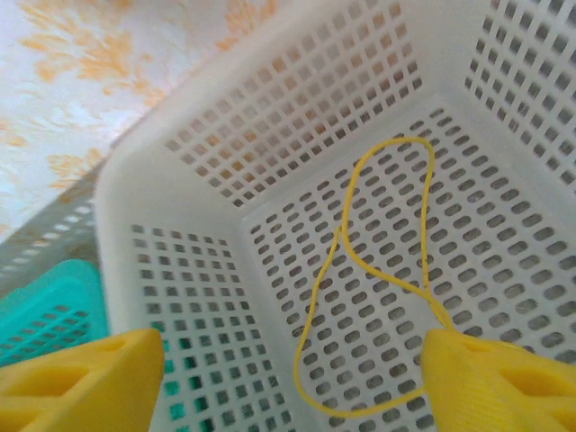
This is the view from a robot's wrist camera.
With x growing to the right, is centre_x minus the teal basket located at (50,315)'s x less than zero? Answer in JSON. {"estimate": "no"}
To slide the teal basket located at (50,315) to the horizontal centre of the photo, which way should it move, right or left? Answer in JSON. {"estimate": "right"}
